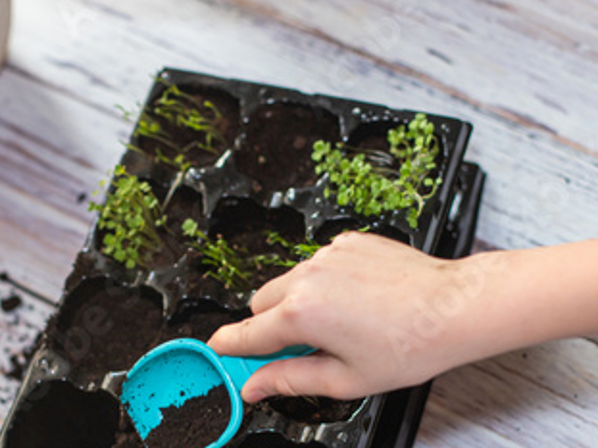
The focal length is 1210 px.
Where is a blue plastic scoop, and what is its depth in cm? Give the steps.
Location: (189, 383)
Opposite edges: (122, 402), (314, 350)
Span in the image = √((314 − 122)² + (402 − 350)²) = 199 px
Physical span ≈ 8.4 cm
Depth = focal length × physical span ÷ span in the image = 1210 × 8.4 ÷ 199 = 51.1 cm
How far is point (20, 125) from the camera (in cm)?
64.1
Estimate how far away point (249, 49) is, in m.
0.639
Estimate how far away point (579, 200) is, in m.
0.584
